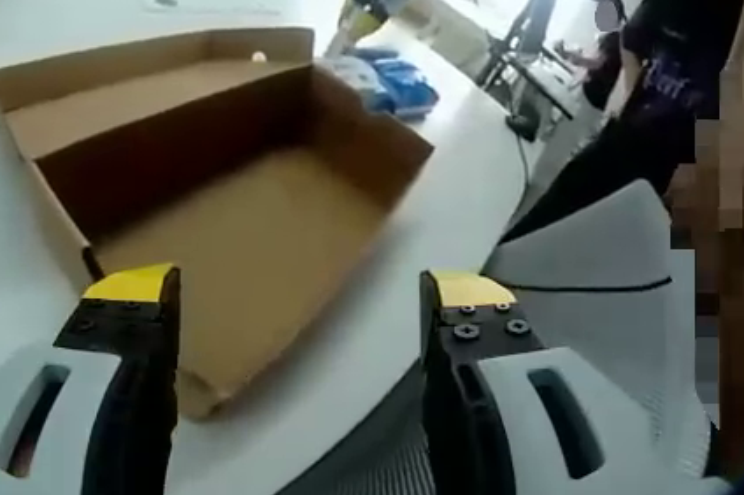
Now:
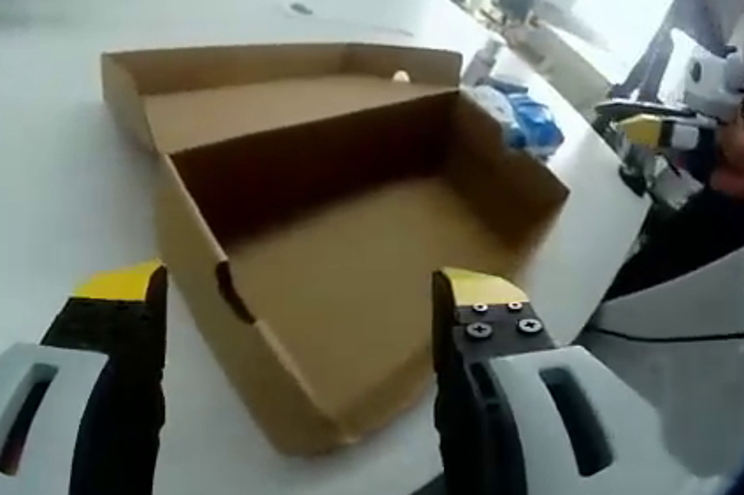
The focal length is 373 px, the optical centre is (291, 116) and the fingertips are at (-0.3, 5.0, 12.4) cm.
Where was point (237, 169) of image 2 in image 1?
[100, 165]
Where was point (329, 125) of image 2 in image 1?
[186, 111]
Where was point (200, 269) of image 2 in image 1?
[76, 260]
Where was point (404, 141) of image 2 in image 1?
[263, 117]
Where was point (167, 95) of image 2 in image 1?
[32, 106]
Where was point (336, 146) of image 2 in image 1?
[194, 131]
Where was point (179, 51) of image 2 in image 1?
[44, 62]
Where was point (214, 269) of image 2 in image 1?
[82, 256]
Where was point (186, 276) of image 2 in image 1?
[73, 270]
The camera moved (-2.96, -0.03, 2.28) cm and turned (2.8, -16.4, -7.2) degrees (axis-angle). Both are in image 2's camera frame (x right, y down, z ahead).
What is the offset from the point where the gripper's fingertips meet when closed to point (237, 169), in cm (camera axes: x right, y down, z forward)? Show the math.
Same point in image 1: (100, 165)
Lens distortion: too large to triangulate
Estimated depth ~ 21.7 cm
Right of the camera = (x - centre x) * depth / focal length = (237 - 291) * 21.7 / 373 = -3.1 cm
Down from the camera = (y - centre y) * depth / focal length = (169 - 116) * 21.7 / 373 = 3.1 cm
From the fingertips = (right, down, depth) - fingertips = (-3.1, 3.1, 21.7) - (-0.3, 5.0, 12.4) = (-2.8, -1.9, 9.3) cm
Between the fingers? no
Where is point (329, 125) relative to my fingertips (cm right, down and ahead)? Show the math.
Same point in image 1: (186, 111)
Lens distortion: too large to triangulate
Estimated depth ~ 24.8 cm
Right of the camera = (x - centre x) * depth / focal length = (329 - 291) * 24.8 / 373 = 2.5 cm
Down from the camera = (y - centre y) * depth / focal length = (125 - 116) * 24.8 / 373 = 0.6 cm
From the fingertips = (right, down, depth) - fingertips = (2.5, 0.6, 24.8) - (-0.3, 5.0, 12.4) = (2.8, -4.4, 12.4) cm
Between the fingers? no
